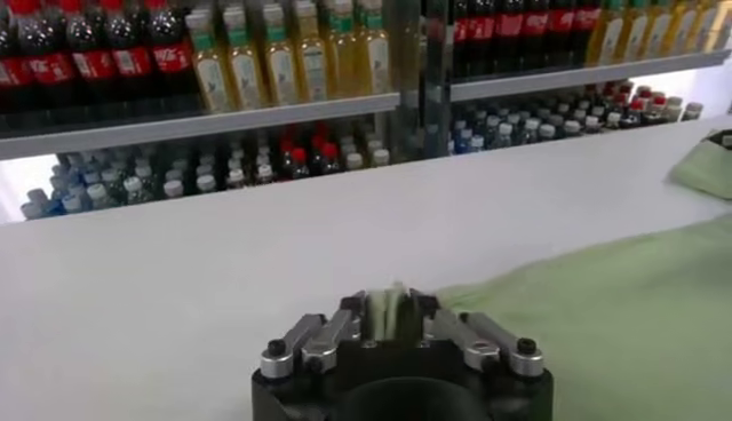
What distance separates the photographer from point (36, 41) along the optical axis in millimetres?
666

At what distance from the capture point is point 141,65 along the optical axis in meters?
0.718

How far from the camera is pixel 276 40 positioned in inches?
29.60

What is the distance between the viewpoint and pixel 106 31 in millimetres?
696

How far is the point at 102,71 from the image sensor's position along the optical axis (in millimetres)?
705

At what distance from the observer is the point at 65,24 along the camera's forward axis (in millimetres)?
682

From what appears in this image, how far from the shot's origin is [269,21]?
0.737 meters
